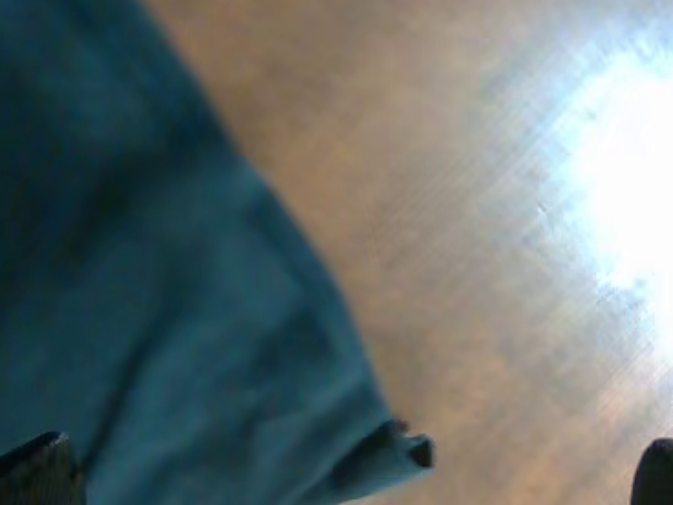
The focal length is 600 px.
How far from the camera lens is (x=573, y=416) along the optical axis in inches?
9.24

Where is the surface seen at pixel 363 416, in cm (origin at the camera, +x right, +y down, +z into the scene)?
(1.0, 6.2, 22.5)

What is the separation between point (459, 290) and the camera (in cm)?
21.4

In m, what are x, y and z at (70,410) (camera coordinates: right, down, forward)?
(-0.095, 0.057, 0.215)

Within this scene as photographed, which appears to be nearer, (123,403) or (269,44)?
(269,44)

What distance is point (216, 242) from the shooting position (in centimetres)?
20.0

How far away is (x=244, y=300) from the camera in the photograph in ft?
0.679

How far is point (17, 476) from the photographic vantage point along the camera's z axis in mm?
79

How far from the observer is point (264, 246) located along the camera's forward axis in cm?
20.1

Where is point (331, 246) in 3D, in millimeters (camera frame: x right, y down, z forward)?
(-1, -2, 205)

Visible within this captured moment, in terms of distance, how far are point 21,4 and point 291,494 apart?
19.2 centimetres

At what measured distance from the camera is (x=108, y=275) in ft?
0.659

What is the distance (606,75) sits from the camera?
195 millimetres

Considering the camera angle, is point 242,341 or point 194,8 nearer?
point 194,8

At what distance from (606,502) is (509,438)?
59 mm

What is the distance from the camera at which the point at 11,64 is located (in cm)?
17.9

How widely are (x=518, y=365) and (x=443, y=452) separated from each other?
46mm

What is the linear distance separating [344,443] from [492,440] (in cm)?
6.0

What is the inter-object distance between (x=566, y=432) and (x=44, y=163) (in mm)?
216

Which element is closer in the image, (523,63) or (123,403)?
(523,63)

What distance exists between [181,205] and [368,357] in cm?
8.6
